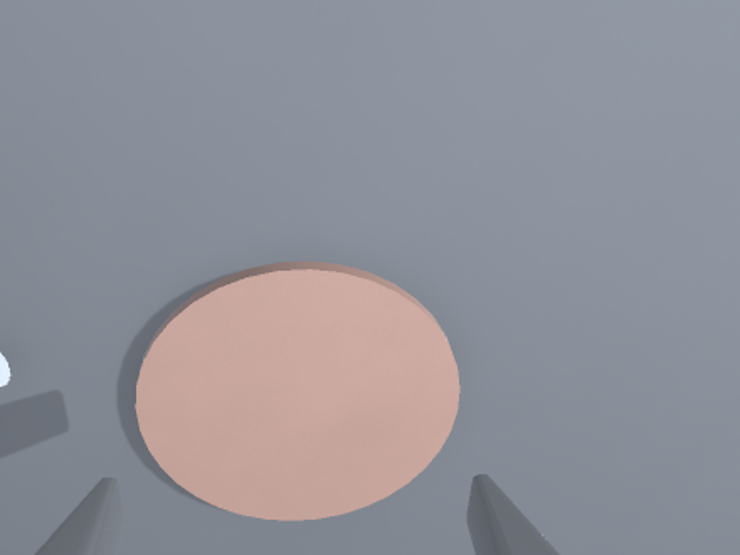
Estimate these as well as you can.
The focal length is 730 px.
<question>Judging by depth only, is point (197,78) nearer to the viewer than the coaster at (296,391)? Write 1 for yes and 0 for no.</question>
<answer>1</answer>
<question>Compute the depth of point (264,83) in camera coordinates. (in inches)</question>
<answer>It's roughly 6.0 inches from the lens.</answer>
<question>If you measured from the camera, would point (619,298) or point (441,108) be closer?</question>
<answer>point (441,108)</answer>
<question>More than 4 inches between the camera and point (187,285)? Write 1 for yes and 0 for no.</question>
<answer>1</answer>
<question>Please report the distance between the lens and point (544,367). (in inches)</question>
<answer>I'd say 7.9 inches.</answer>
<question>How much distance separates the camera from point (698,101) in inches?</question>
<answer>It's roughly 6.6 inches from the lens.</answer>
